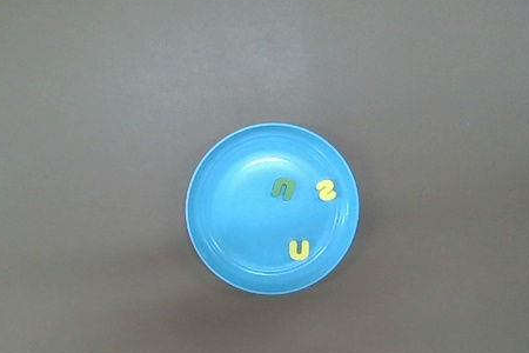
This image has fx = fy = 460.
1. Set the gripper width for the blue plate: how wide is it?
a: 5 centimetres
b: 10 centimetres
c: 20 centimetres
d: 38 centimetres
c
